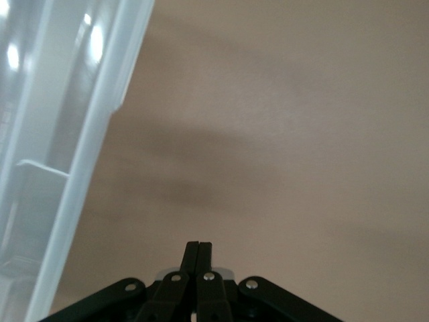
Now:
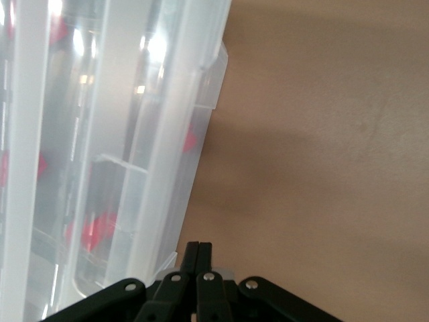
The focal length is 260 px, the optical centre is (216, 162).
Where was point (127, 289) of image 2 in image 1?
on the gripper
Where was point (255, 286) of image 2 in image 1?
on the gripper
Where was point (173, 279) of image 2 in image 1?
on the gripper
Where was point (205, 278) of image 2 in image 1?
on the gripper
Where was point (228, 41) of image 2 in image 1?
out of view
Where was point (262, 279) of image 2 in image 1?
on the gripper
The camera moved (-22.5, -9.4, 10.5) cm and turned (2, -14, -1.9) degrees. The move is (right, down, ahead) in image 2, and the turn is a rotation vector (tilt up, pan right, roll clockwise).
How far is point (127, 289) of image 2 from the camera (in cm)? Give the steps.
In image 1: it moves with the camera, so can't triangulate
Depth by eye ~ 10.7 cm
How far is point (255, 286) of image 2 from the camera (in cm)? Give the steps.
In image 1: it moves with the camera, so can't triangulate
Depth by eye ~ 10.7 cm
